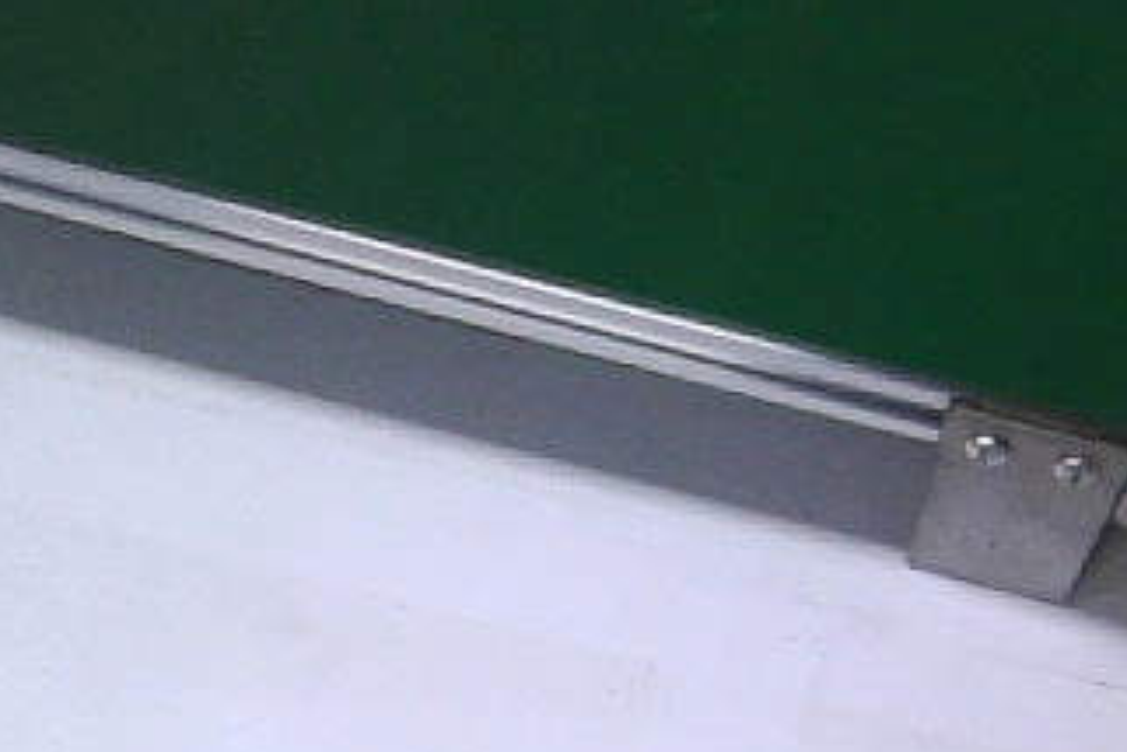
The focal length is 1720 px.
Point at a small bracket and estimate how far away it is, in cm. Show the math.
Pixel: (1027, 487)
Endpoints: (934, 480), (1103, 525)
Size in the image = √((1103 − 934)² + (525 − 480)²) = 175 px
Actual size ≈ 3.2 cm
Distance from the camera = focal length × actual size ÷ size in the image = 1720 × 3.2 ÷ 175 = 31.5 cm
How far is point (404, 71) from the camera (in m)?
0.32
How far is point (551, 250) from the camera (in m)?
0.30
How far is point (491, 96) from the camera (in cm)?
31.5
